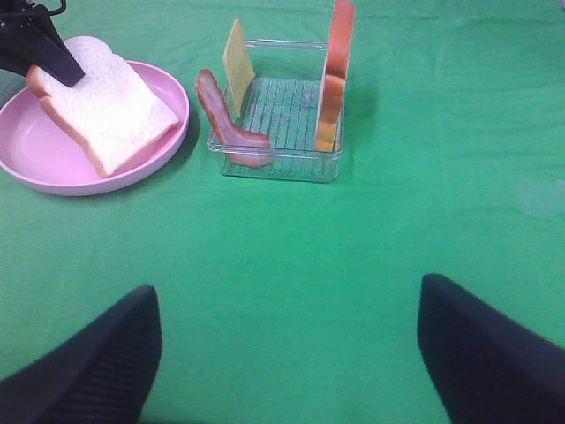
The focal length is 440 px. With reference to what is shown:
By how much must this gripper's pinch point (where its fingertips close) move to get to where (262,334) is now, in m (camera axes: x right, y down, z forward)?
(-0.016, 0.079, 0.235)

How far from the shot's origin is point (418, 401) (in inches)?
12.69

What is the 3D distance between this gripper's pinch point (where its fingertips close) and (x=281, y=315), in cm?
25.3

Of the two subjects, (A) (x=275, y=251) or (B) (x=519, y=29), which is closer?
(A) (x=275, y=251)

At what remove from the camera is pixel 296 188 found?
0.449m

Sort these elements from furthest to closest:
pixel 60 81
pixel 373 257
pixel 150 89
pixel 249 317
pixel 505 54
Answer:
pixel 505 54 → pixel 150 89 → pixel 60 81 → pixel 373 257 → pixel 249 317

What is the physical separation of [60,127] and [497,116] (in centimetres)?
47.6

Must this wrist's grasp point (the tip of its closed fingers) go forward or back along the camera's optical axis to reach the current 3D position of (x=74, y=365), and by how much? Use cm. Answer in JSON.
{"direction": "back", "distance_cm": 4.1}

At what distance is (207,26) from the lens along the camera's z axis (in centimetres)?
63.7

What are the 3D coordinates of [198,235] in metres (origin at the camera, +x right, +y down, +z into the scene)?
(-0.080, 0.037, 0.416)

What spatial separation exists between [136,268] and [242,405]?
152 millimetres

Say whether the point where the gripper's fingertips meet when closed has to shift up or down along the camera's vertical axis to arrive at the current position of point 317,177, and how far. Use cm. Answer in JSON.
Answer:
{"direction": "up", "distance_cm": 5.1}

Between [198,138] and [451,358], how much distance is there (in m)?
0.430

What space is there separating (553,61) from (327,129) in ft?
1.135

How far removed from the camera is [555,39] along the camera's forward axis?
0.608 meters

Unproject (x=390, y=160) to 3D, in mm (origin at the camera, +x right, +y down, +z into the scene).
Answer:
(115, -39, 472)

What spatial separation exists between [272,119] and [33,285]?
0.294 metres

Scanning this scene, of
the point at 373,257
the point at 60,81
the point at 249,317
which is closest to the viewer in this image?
the point at 249,317

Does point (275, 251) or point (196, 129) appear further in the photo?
point (196, 129)

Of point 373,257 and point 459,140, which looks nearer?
point 373,257

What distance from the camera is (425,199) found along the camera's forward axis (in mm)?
438

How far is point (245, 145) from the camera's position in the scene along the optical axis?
0.458m

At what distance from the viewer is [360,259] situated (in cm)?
39.7

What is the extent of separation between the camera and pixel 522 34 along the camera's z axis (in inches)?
24.26

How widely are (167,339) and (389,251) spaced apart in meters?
0.206

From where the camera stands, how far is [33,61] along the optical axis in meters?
0.403

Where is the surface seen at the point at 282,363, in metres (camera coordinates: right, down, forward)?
(0.000, 0.128, 0.341)
